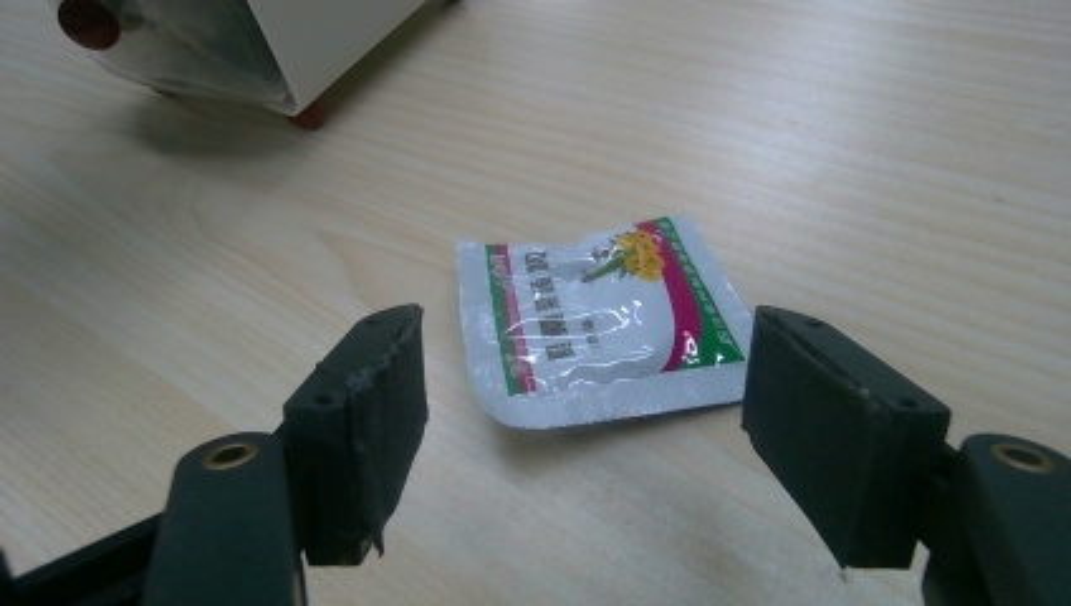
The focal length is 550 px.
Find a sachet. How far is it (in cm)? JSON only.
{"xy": [604, 324], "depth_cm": 15.3}
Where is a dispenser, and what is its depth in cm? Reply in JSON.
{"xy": [271, 49], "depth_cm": 19.6}
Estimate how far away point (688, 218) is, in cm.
18.5
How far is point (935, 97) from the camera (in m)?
0.211
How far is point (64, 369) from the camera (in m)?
0.175
